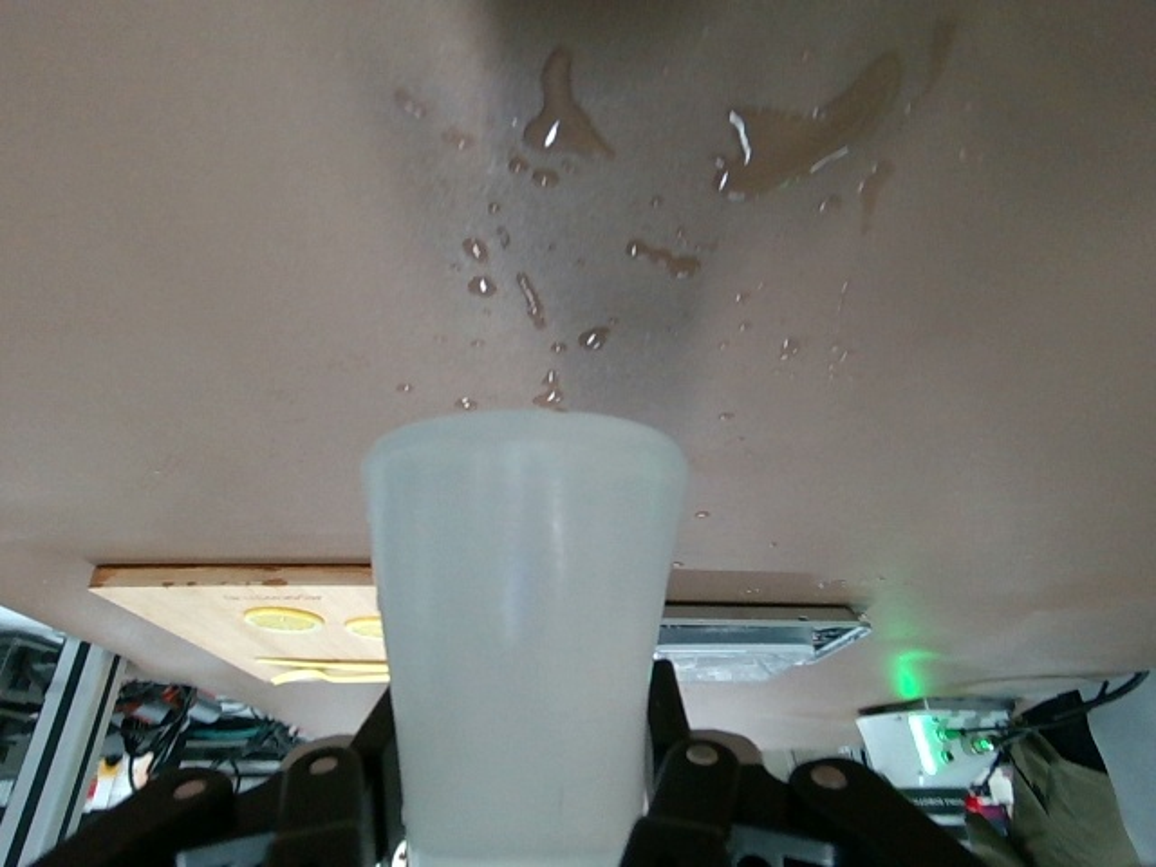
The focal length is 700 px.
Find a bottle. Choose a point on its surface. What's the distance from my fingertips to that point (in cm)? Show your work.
Where the fingertips would meet: at (536, 690), depth: about 16.4 cm
Bottle: at (526, 578), depth: about 12.0 cm
Ahead = object depth - fingertip depth = 12.0 - 16.4 = -4.4 cm
Right of the fingertips: about 0.1 cm
Down from the fingertips: about -3.5 cm
Distance = sqrt(ahead^2 + right^2 + down^2) = sqrt((-4.4)^2 + 0.1^2 + (-3.5)^2) = 5.6 cm
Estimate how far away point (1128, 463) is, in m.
0.370
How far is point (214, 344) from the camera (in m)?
0.269
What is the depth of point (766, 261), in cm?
23.5
